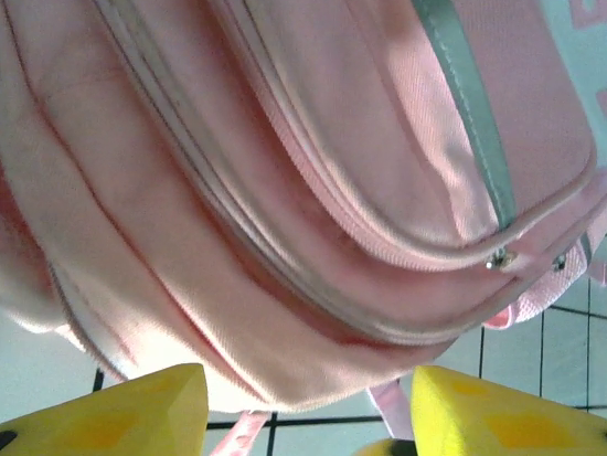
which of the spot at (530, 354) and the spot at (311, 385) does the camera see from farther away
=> The spot at (530, 354)
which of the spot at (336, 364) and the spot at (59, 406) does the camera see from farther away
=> The spot at (336, 364)
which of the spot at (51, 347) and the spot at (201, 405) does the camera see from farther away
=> The spot at (51, 347)
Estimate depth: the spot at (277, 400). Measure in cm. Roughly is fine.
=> Around 13 centimeters
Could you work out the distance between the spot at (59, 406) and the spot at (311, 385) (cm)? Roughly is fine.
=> Around 8 centimeters
